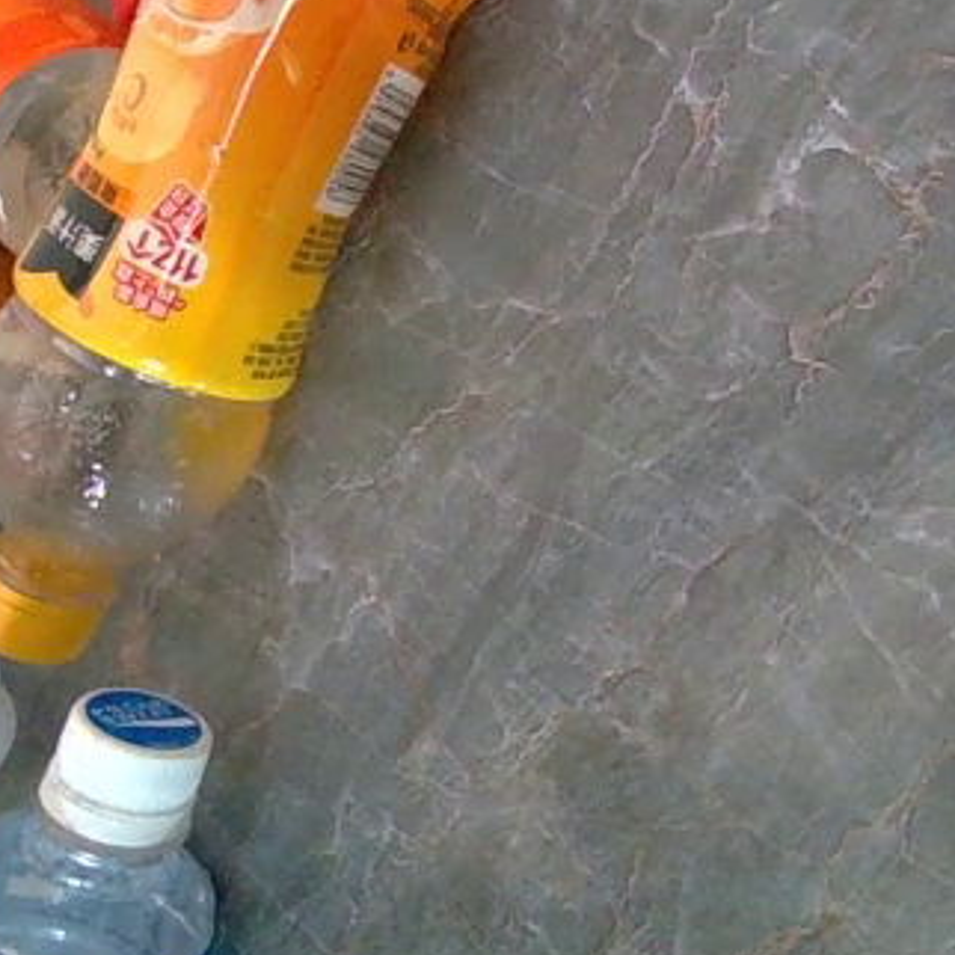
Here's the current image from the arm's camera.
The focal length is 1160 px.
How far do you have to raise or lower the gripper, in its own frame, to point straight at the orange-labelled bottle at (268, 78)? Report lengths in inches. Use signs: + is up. 1.5
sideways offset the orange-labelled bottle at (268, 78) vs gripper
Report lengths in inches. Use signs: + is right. -2.2
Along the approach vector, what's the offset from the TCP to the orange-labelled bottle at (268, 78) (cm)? 16.1
